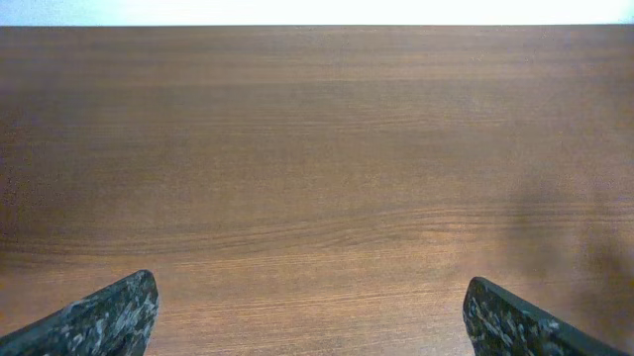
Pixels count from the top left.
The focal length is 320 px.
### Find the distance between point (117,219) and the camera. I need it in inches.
Around 15.2in

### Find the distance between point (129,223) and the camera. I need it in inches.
Around 15.1in

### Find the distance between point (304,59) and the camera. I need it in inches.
Around 21.5in

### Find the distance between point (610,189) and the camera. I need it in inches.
Around 18.2in

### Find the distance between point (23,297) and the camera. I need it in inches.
Around 13.2in

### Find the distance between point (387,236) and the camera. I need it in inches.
Around 15.8in

